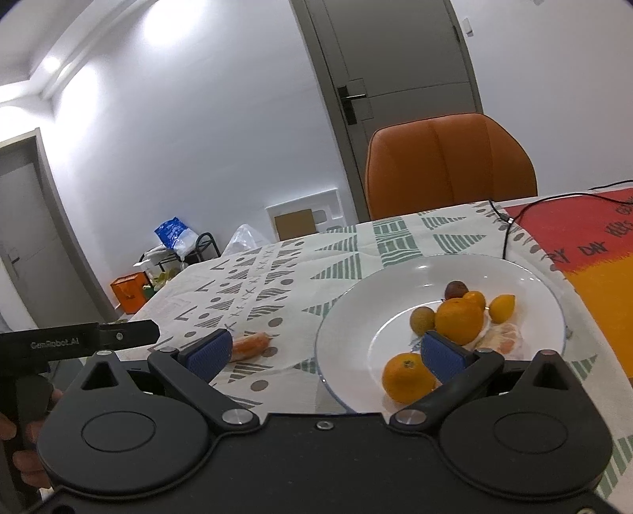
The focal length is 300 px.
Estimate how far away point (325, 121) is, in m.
1.533
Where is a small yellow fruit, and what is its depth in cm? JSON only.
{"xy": [501, 307], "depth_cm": 21.9}
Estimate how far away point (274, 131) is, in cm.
159.0
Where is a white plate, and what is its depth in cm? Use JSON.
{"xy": [348, 316], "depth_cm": 27.1}
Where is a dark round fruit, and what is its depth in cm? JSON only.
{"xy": [456, 290], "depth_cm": 25.9}
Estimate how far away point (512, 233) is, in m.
0.343
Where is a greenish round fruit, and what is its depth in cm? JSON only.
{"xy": [422, 319], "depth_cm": 24.0}
